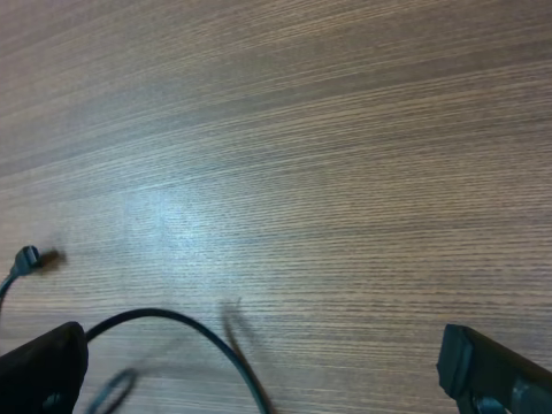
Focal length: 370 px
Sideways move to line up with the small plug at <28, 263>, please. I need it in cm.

Something like 21.8 centimeters to the left.

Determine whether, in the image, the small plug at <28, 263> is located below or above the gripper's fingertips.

The small plug at <28, 263> appears above the gripper's fingertips in the image.

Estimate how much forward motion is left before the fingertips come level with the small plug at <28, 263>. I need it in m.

0.209 meters more.

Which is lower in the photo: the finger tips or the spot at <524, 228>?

In the photo, the finger tips appear lower than the spot at <524, 228>.

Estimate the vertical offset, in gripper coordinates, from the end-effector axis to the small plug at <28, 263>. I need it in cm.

Move the gripper 11.5 centimeters down.

